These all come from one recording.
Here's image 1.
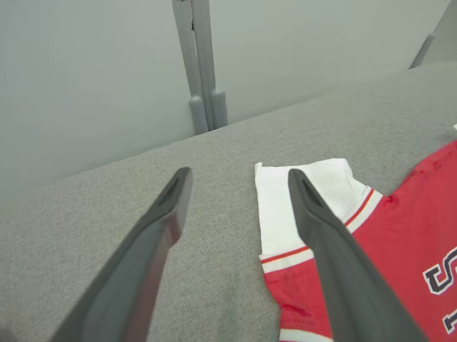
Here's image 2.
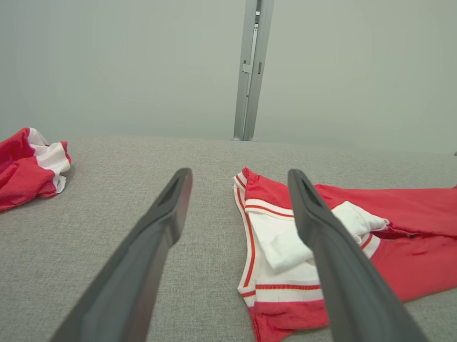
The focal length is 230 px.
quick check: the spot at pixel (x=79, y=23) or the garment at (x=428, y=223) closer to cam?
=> garment at (x=428, y=223)
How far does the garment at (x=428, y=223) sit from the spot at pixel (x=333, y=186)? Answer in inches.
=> 4.8
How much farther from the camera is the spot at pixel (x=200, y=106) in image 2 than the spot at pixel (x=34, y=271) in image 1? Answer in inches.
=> 21.1
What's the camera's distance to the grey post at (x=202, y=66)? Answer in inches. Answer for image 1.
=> 22.9
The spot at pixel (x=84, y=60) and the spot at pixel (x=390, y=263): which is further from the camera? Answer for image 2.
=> spot at pixel (x=84, y=60)
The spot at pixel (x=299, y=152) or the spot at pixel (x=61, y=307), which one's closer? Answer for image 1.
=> spot at pixel (x=61, y=307)
